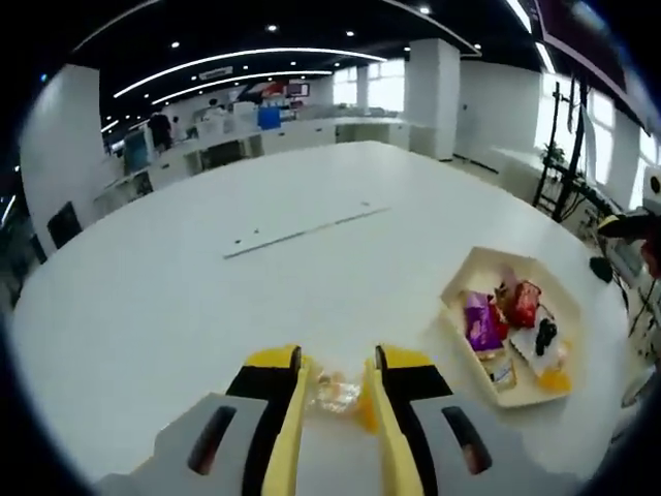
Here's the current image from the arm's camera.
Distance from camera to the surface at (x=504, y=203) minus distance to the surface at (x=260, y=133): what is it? -133.0 centimeters
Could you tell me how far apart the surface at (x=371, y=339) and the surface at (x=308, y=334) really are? 5.8 centimeters
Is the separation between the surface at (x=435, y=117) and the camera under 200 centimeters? no
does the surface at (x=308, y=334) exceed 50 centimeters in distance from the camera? no
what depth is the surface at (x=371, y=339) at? 18.5 centimeters
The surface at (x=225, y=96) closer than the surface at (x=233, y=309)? no
